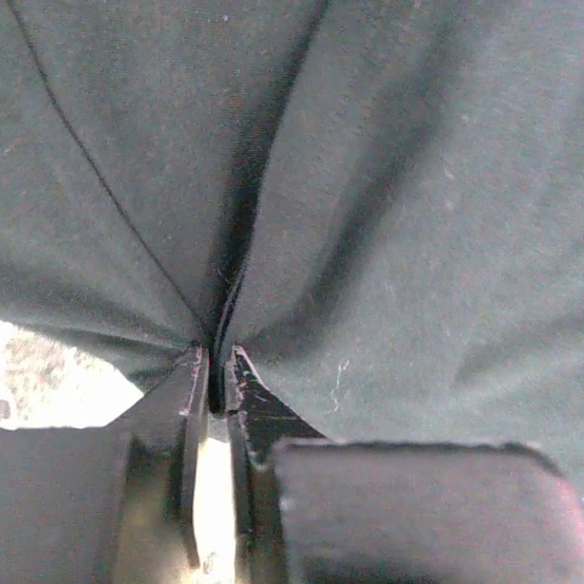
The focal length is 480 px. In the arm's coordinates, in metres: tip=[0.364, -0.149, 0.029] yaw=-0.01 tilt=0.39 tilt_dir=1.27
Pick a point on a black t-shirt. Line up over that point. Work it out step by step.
Black t-shirt: at (344, 207)
Going straight down, the gripper lands at: (215, 339)
Offset right in the picture ≈ 0.040 m
Offset up in the picture ≈ 0.043 m
Picture right, in the arm's axes = (cos(yaw), sin(yaw)) = (cos(-0.01), sin(-0.01)) = (1.000, -0.010)
Picture up, in the arm's axes = (-sin(yaw), cos(yaw)) = (0.010, 1.000)
Move = offset right · picture right + offset up · picture up = 0.040 · (1.000, -0.010) + 0.043 · (0.010, 1.000) = (0.040, 0.043) m
New position = tip + move = (0.364, -0.149) + (0.040, 0.043) = (0.404, -0.106) m
Length of the move = √(0.040² + 0.043²) = 0.059 m
Lined up to begin with (within 0.02 m)? 0.059 ≥ 0.02, so no
